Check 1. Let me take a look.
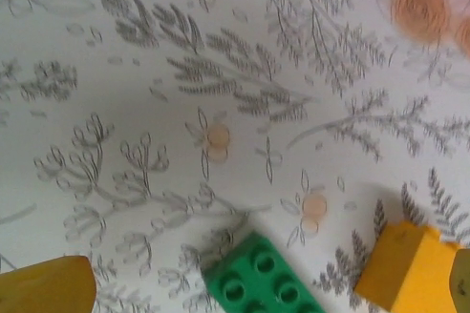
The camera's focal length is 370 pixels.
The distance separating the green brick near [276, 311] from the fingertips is 72 mm.
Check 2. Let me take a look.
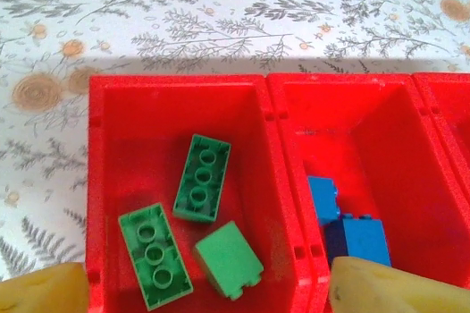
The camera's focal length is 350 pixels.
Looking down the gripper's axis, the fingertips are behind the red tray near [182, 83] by 158 mm.
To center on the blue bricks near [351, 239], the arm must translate right.
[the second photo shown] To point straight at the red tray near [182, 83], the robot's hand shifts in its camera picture up.
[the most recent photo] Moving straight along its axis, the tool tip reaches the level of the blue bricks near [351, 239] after 129 mm.
